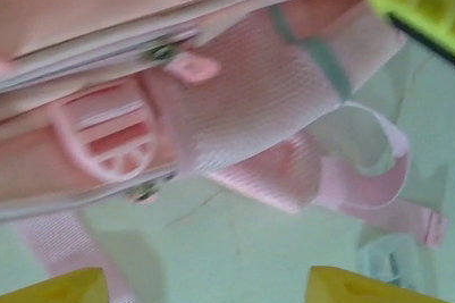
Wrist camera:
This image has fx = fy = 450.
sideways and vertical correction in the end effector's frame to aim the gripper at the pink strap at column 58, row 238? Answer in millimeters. left: 68, down: 67
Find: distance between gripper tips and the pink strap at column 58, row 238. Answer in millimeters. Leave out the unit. 131
